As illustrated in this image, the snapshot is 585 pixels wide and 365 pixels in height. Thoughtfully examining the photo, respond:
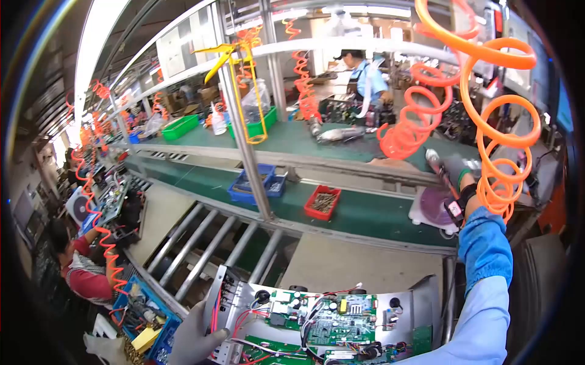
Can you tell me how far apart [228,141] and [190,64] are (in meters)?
0.506

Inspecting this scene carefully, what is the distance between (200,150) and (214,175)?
677 mm

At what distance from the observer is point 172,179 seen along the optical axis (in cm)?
143.4

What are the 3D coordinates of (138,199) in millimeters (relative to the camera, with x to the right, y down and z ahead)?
(-1182, 155, 1046)

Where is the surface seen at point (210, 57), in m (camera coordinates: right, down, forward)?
(-0.276, -0.401, 0.479)

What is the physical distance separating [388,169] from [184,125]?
1.218 m

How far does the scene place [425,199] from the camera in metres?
0.780

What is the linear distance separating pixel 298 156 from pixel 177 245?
0.959 meters

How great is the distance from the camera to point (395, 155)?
1.421 feet

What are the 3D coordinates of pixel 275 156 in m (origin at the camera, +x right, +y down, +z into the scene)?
(-0.070, -0.083, 0.702)

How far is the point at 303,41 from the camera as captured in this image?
0.589 metres

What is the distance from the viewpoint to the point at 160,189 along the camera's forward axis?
127.2cm

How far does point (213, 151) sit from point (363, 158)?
2.475ft

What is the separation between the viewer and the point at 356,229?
1439 millimetres

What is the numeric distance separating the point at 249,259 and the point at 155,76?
183.4cm

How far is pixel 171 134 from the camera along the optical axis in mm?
1046

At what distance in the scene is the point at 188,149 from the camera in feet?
3.187

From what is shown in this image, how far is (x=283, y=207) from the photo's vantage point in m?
1.067
